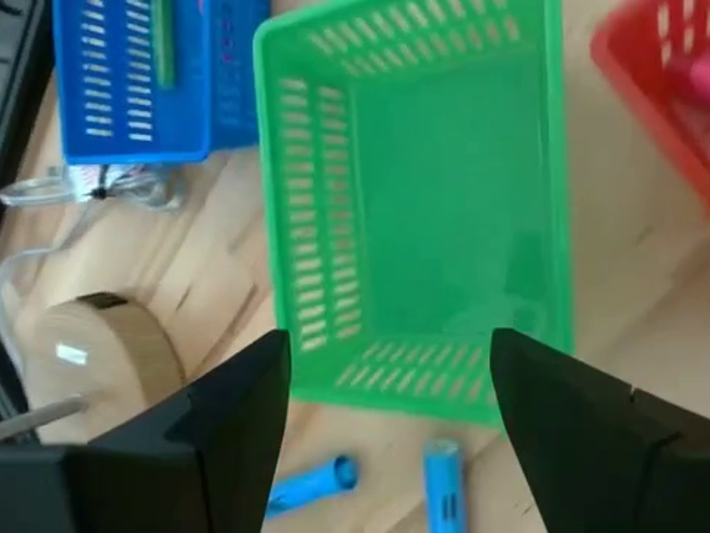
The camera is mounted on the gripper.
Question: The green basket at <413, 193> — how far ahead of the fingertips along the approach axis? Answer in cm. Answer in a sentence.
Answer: In the gripper's forward direction, the gap from the tips to the green basket at <413, 193> measures 12.4 cm.

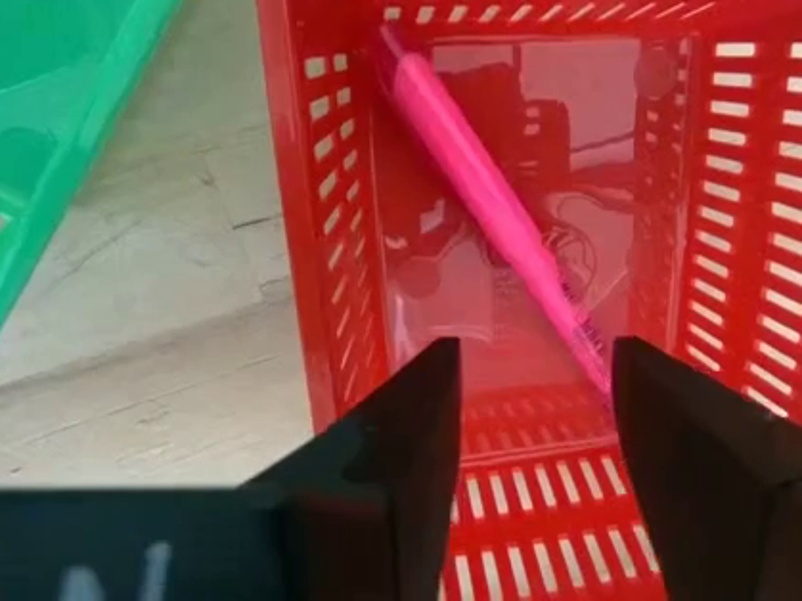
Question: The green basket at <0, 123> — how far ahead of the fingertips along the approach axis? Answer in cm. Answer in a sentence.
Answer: In the gripper's forward direction, the gap from the tips to the green basket at <0, 123> measures 4.2 cm.

